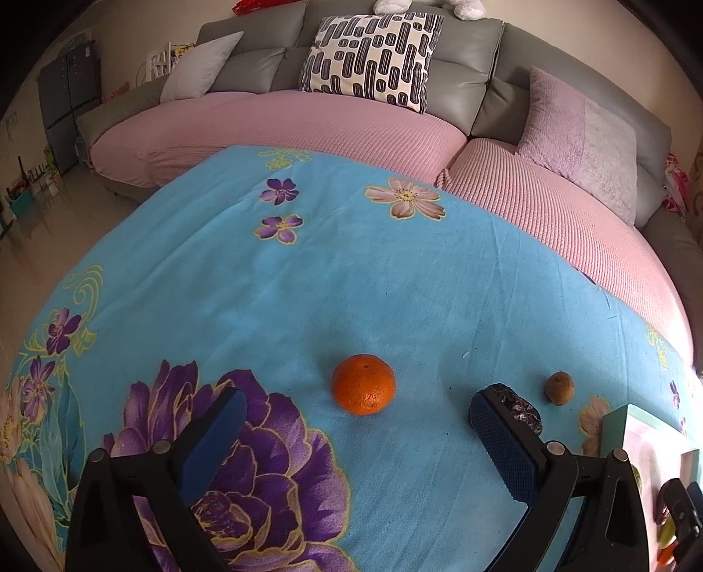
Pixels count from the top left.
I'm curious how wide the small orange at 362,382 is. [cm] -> 3.4 centimeters.
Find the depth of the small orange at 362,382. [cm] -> 13.4 centimeters.
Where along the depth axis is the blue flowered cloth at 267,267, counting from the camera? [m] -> 0.196 meters.
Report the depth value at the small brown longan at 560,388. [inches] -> 5.8 inches.
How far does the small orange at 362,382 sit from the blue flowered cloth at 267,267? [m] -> 0.117 meters.
